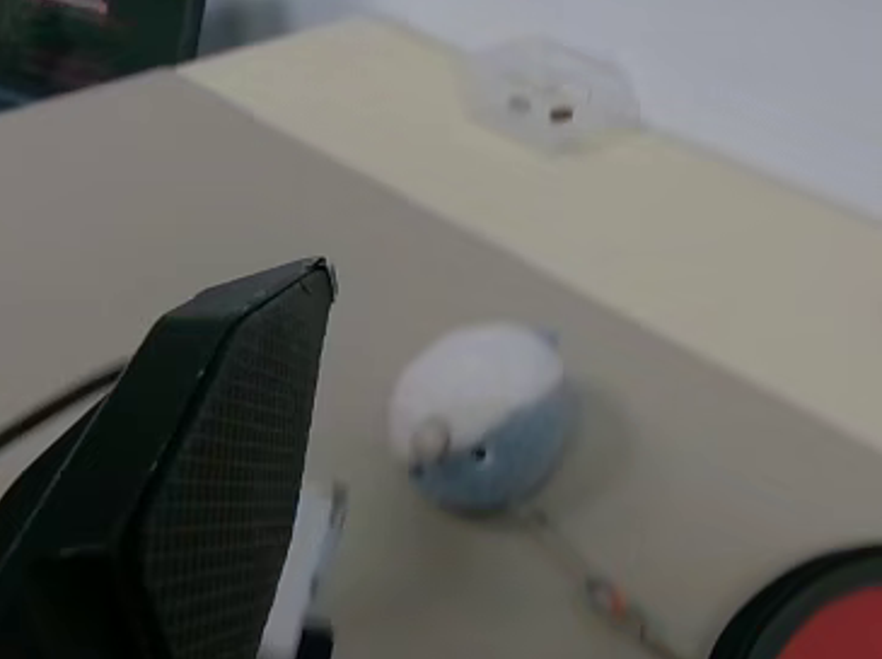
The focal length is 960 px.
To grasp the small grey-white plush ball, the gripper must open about 74 mm.
